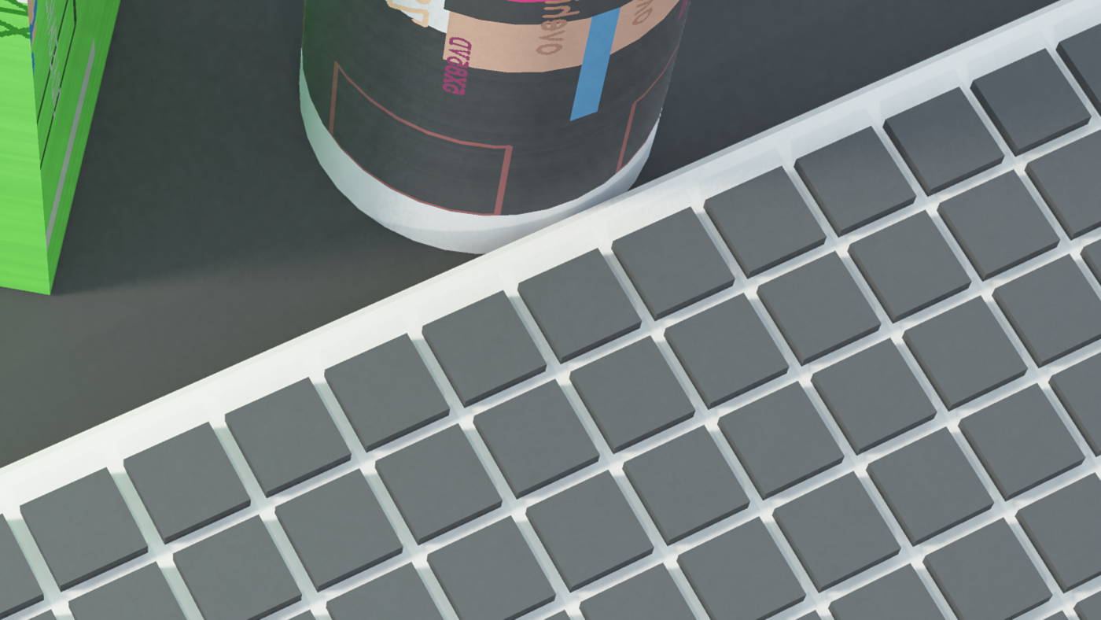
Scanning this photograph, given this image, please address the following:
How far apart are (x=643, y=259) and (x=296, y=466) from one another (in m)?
0.073

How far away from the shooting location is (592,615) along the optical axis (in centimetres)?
56.1

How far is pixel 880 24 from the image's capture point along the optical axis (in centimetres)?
63.8

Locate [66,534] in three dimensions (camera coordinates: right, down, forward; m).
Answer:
(-0.080, 0.037, 0.558)

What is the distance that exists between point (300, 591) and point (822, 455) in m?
0.093

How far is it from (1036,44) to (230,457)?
171 mm

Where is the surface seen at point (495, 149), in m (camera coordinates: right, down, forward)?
(-0.009, -0.027, 0.572)

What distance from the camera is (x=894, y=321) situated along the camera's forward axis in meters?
0.593

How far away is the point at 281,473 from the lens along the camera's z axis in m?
0.567

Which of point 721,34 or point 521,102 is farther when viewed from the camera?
point 721,34

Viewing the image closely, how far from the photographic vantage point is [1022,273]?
0.601 m

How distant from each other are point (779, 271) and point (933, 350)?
0.031 metres

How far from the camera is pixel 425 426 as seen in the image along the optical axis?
22.69 inches

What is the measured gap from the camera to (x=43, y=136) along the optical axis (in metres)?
0.550

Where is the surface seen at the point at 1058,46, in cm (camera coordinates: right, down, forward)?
(9.4, -4.9, 62.1)

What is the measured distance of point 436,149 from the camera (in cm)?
57.6

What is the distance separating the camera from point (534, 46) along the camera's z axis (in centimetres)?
54.2

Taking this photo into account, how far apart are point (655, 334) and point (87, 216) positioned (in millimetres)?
105

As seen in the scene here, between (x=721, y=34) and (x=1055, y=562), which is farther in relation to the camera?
(x=721, y=34)

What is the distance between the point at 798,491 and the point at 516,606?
5.5 centimetres
